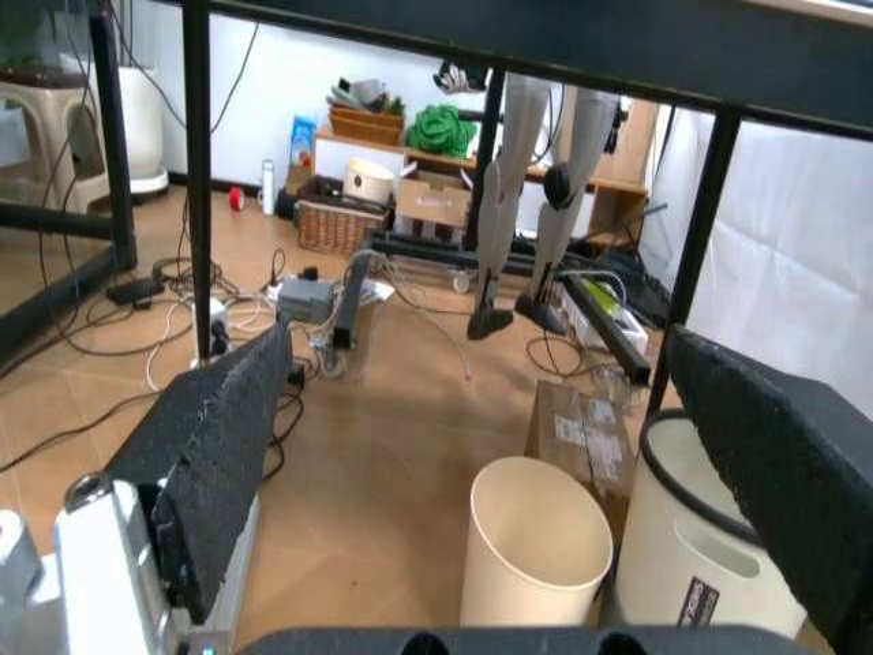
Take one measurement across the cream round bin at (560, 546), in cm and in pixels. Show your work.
True span ≈ 22.7 cm
Edges: (468, 538), (611, 551)
Span in the image = √((611 − 468)² + (551 − 538)²) = 144 px
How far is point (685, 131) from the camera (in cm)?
208.7
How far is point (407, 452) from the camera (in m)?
1.19
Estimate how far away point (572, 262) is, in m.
2.15
